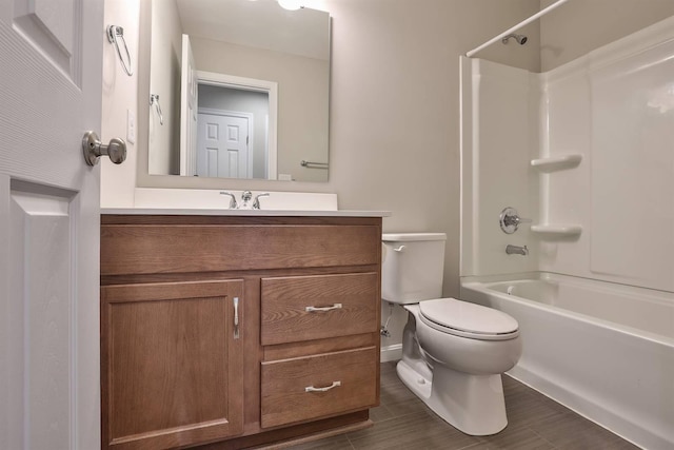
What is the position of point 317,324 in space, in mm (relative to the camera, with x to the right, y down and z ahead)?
(-69, 348, 1145)

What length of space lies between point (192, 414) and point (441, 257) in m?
1.30

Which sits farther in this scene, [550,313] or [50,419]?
[550,313]

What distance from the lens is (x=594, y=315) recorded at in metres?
1.94

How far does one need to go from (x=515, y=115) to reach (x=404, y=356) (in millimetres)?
1744

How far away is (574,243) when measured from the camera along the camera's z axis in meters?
2.12

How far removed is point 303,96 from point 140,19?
79cm

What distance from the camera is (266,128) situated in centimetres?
167

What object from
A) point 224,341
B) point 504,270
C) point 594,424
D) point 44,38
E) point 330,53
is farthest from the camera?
point 504,270

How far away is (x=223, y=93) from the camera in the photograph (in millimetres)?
1600

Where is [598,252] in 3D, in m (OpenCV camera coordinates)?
(1.60, 0.17, 1.99)

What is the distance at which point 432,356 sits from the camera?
4.48 ft

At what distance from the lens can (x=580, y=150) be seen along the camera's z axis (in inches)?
82.4

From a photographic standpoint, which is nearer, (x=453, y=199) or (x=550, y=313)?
(x=550, y=313)

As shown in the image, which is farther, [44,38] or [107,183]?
[107,183]

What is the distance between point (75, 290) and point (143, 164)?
3.62 feet

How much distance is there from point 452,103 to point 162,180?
173cm

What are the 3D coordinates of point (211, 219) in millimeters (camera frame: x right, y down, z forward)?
(-395, -17, 1021)

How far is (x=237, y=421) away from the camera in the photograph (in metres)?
1.05

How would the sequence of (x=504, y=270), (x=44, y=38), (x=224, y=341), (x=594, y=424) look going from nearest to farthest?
(x=44, y=38)
(x=224, y=341)
(x=594, y=424)
(x=504, y=270)

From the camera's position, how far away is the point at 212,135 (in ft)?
5.21

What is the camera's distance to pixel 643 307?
5.74 feet

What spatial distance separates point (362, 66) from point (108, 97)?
1270 mm
